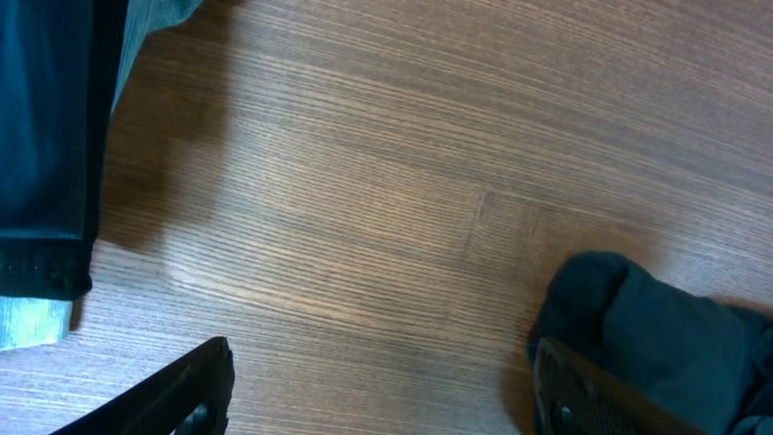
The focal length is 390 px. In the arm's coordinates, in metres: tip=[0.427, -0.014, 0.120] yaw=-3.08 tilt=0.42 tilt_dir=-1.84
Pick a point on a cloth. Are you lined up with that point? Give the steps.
Cloth: at (683, 344)
Going straight down, the gripper lands at: (350, 263)
Gap right in the image ~ 0.193 m
Gap up in the image ~ -0.045 m
Image right, in the arm's axes = (cos(yaw), sin(yaw)) = (cos(-3.08), sin(-3.08)) = (-0.998, -0.062)
Image up, in the arm's axes = (-sin(yaw), cos(yaw)) = (0.062, -0.998)
Move = gap right * image right + gap up * image up = 0.193 * (-0.998, -0.062) + (-0.045) * (0.062, -0.998) = (-0.195, 0.033) m
Goal = tip + move = (0.427, -0.014) + (-0.195, 0.033) = (0.232, 0.019) m
Distance to move = sqrt((-0.195)**2 + 0.033**2) = 0.198 m
Lined up (within 0.02 m)? 0.198 >= 0.02, so no
